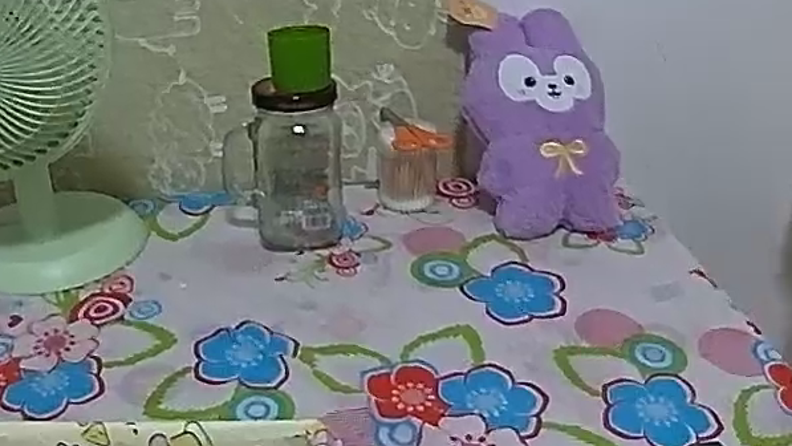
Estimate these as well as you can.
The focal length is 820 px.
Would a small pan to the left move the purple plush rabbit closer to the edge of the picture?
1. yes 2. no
1
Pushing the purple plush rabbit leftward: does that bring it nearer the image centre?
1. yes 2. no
1
